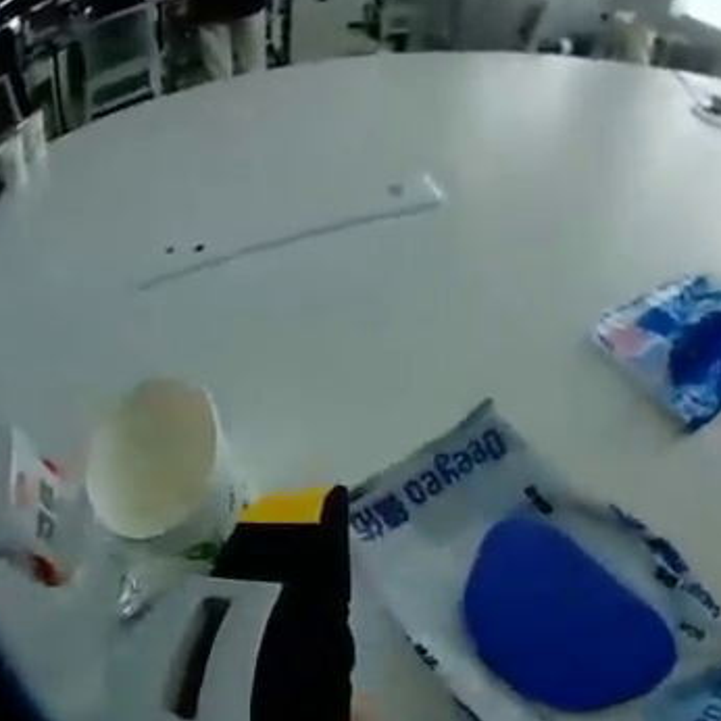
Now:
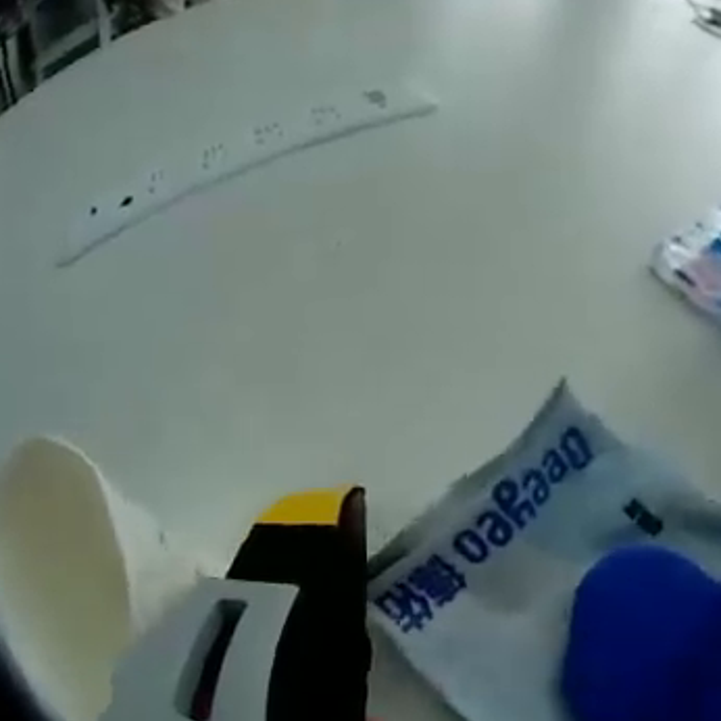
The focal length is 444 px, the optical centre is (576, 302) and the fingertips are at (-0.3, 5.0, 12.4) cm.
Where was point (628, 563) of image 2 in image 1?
[520, 531]
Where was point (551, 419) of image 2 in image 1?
[478, 421]
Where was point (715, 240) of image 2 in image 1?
[644, 314]
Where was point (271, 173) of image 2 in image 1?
[298, 252]
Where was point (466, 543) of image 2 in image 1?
[412, 489]
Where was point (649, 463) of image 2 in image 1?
[546, 462]
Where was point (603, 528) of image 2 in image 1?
[508, 500]
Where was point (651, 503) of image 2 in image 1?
[544, 490]
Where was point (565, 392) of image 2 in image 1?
[490, 407]
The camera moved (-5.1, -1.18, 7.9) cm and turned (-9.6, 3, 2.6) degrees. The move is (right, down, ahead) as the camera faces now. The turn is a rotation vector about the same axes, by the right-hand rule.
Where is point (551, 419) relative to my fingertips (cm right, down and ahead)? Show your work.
Match in image 1: (478, 421)
Lens distortion: small
Corrected for the turn = (478, 421) rotated by (9.6, -3, -2.6) degrees = (460, 350)
Parallax in x = 460 - 551 = -91 px
Pixels from centre = 460 - 576 = -116 px
Depth = (focal length · move right - pixels from centre · move ahead) / parallax = (444 · (-5.1) - (-116) · 7.9) / (-91) = (-2264.4 - (-916.4)) / (-91) = -1348 / (-91) = 14.8 cm
Right of the camera = (x - centre x) · depth / focal length = (551 - 576) · 14.8 / 444 = -0.8 cm
Down from the camera = (y - centre y) · depth / focal length = (419 - 302) · 14.8 / 444 = 3.9 cm
Offset = (right, down, depth) - fingertips = (-0.8, 3.9, 14.8) - (-0.3, 5.0, 12.4) = (-0.5, -1.1, 2.4) cm
Would closing now pinch that exact spot? no
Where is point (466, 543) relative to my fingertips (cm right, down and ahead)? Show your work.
Match in image 1: (412, 489)
Lens distortion: large, but it has little effect on this depth
Corrected for the turn = (412, 489) rotated by (9.6, -3, -2.6) degrees = (402, 417)
Parallax in y = 417 - 543 = -126 px
Pixels from centre = 417 - 302 = 115 px
Depth = (focal length · move down - pixels from centre · move ahead) / parallax = (444 · (-1.18) - 115 · 7.9) / (-126) = (-523.92 - 908.5) / (-126) = -1432.42 / (-126) = 11.4 cm
Right of the camera ≈ -3.2 cm
Down from the camera ≈ 7.1 cm
Offset = (right, down, depth) - fingertips = (-3.2, 7.1, 11.4) - (-0.3, 5.0, 12.4) = (-2.9, 2.1, -1.0) cm
Would closing now pinch that exact spot? no
